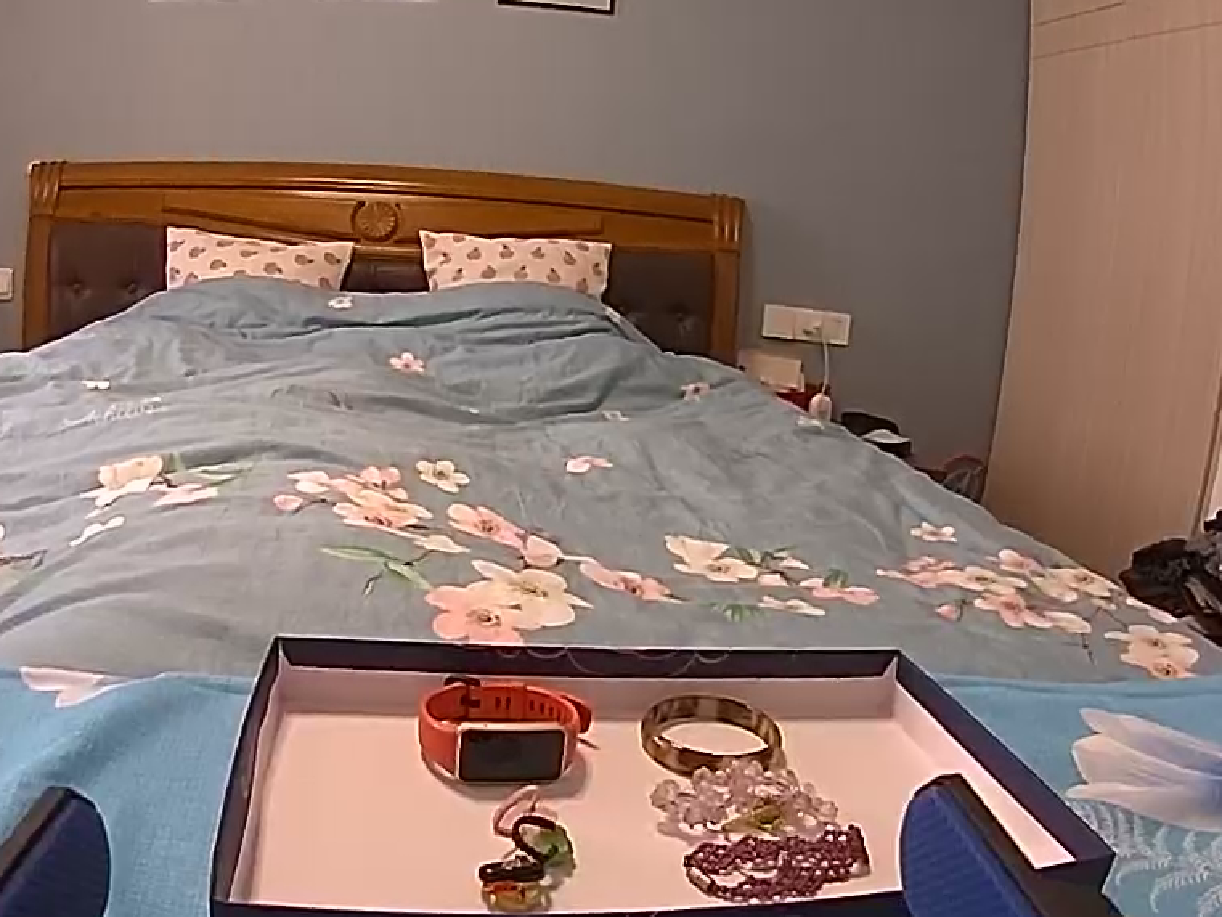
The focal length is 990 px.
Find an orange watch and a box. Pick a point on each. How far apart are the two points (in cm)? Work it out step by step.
Orange watch: pixel (487, 734), depth ≈ 36.6 cm
Box: pixel (344, 850), depth ≈ 32.3 cm
Offset across the image ≈ 5.8 cm
Depth offset = 36.6 - 32.3 = 4.3 cm
Total distance = √(offset across the image² + depth offset²) = √(5.8² + 4.3²) = 7.2 cm
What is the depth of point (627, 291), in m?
2.312
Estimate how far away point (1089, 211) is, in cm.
212.9
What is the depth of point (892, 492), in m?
1.265
